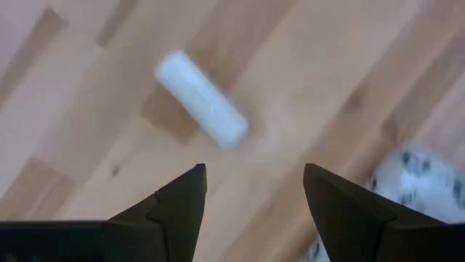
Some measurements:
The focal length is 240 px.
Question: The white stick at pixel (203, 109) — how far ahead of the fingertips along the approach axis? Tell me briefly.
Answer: Still 0.068 m.

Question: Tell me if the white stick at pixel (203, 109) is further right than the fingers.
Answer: Nope.

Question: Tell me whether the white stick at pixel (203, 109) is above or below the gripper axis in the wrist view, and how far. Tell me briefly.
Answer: 0.012 m up.

